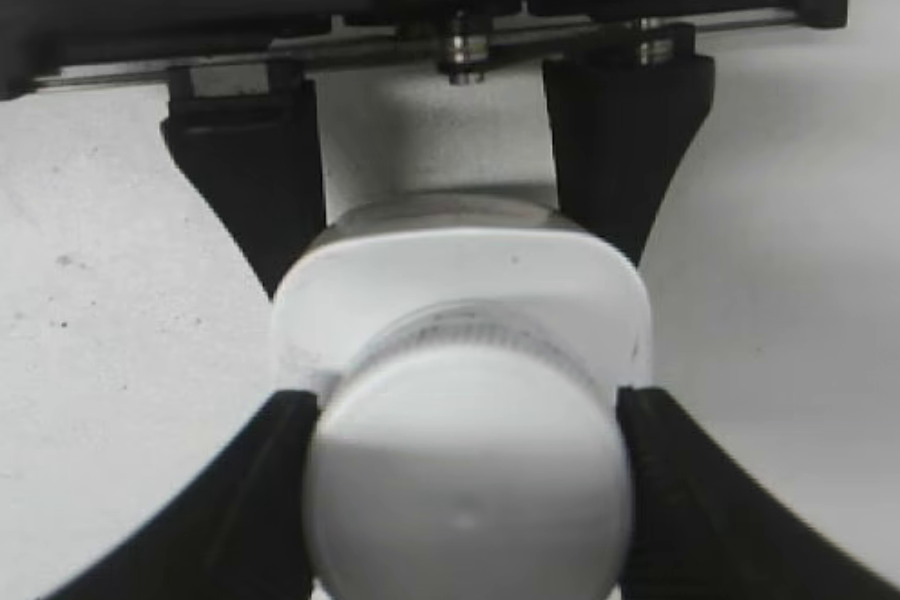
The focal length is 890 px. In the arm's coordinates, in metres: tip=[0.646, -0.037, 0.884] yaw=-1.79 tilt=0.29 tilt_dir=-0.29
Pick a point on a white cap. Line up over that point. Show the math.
White cap: at (466, 521)
Going straight down, the gripper lands at: (469, 457)
Error right in the picture ≈ -0.001 m
Error up in the picture ≈ 0.001 m
Picture right, in the arm's axes = (cos(yaw), sin(yaw)) = (cos(-1.79), sin(-1.79)) = (-0.217, -0.976)
Picture up, in the arm's axes = (-sin(yaw), cos(yaw)) = (0.976, -0.217)
Move = error right × picture right + error up × picture up = -0.001 × (-0.217, -0.976) + 0.001 × (0.976, -0.217) = (0.001, 0.001) m
Goal = tip + move = (0.646, -0.037) + (0.001, 0.001) = (0.647, -0.036) m
Length of the move = √(0.001² + 0.001²) = 0.001 m
Lined up already (within 0.02 m)? 0.001 < 0.02, so yes
